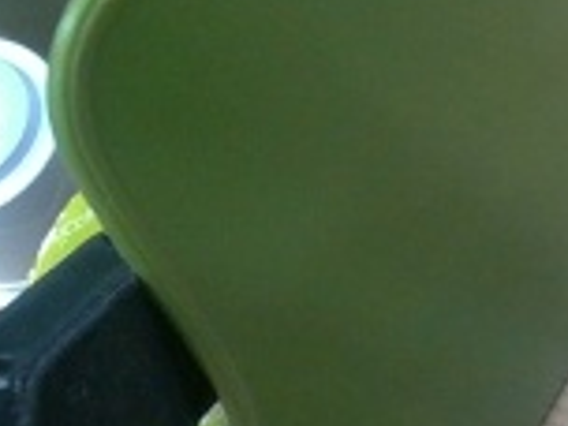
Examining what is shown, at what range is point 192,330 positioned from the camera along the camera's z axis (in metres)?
0.08

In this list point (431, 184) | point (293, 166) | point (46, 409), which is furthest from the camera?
point (431, 184)

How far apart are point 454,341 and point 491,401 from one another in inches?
0.89

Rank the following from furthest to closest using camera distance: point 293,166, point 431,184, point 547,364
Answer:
point 547,364 > point 431,184 > point 293,166

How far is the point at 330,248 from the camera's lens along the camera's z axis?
0.317 feet

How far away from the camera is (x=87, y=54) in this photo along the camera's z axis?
0.07m

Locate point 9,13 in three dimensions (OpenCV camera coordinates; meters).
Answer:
(-0.059, -0.045, 0.198)

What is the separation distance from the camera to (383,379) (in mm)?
113

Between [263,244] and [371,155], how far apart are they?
0.02 meters

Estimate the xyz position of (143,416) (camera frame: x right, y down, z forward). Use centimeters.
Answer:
(-1.2, 1.8, 7.6)

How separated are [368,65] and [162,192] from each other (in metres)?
0.03

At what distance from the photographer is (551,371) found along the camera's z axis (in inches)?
6.15

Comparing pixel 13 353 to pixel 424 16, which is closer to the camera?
pixel 13 353

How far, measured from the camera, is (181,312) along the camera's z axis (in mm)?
77

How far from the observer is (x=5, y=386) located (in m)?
0.06

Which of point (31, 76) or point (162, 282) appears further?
point (31, 76)

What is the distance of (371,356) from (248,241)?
0.104 ft

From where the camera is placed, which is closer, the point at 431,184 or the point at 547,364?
the point at 431,184

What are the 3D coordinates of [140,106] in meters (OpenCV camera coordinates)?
(-0.012, -0.009, 0.073)

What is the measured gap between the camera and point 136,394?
0.07 meters

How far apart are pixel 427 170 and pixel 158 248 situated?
0.04 m

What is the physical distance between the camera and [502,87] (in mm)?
115
